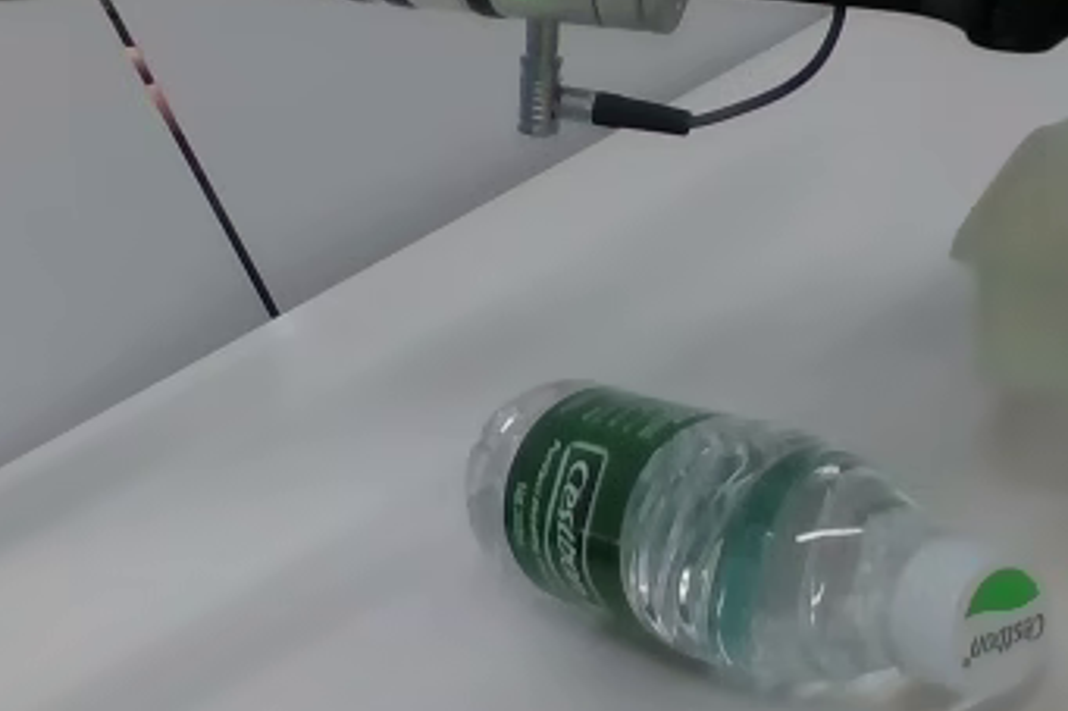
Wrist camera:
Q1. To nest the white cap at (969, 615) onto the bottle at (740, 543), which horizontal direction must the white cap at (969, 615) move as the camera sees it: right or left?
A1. Left

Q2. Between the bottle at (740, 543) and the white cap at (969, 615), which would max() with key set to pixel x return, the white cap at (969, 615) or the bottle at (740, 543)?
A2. The white cap

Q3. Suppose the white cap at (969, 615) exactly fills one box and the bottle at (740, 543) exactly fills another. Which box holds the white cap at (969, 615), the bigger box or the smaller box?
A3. The smaller box

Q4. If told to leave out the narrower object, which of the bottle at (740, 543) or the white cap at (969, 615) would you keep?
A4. The bottle

